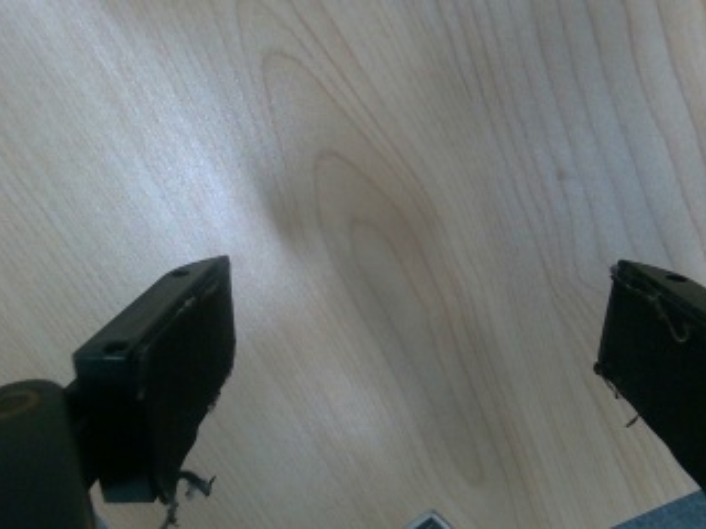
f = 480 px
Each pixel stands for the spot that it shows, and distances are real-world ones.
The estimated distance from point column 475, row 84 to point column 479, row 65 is 0.5 cm.
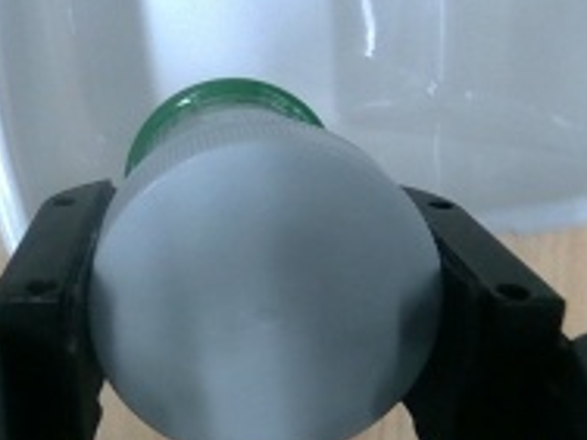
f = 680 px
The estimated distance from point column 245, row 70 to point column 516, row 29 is 11.6 cm.
